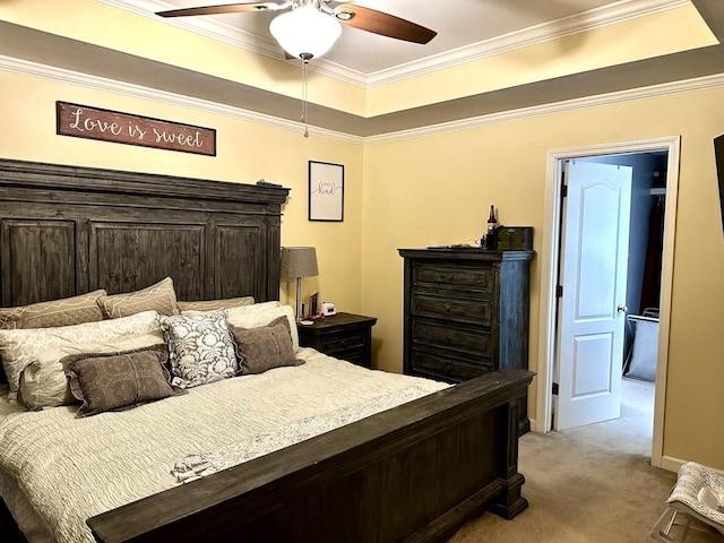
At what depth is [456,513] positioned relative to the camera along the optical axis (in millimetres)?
2275

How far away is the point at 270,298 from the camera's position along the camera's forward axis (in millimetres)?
3973

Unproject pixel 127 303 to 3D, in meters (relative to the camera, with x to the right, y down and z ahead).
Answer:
(-1.35, 0.19, 2.92)

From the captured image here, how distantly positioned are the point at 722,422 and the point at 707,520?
1.22 m

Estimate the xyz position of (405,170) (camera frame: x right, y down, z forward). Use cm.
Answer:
(39, -90, 449)

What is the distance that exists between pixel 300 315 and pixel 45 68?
2.38 m

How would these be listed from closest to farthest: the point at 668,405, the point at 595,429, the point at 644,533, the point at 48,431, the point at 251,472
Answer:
1. the point at 251,472
2. the point at 48,431
3. the point at 644,533
4. the point at 668,405
5. the point at 595,429

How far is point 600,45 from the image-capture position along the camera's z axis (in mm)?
2883

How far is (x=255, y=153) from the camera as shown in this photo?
3945 millimetres

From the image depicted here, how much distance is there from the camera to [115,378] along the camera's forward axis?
2.31 meters

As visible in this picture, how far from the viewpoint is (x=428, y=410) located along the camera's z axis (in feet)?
6.85

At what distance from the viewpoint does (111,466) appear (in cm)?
175

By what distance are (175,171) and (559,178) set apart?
2.71m

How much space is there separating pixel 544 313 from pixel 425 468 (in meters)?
1.98

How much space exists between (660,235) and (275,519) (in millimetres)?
5590

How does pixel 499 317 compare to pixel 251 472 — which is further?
pixel 499 317

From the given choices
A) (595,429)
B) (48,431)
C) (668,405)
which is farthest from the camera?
(595,429)

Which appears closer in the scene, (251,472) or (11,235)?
(251,472)

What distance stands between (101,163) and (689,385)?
389 cm

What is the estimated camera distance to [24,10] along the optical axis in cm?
241

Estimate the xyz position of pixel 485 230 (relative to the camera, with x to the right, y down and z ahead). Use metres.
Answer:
(0.97, -0.32, 3.97)

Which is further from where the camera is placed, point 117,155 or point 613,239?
point 613,239

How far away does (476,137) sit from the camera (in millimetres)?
3998
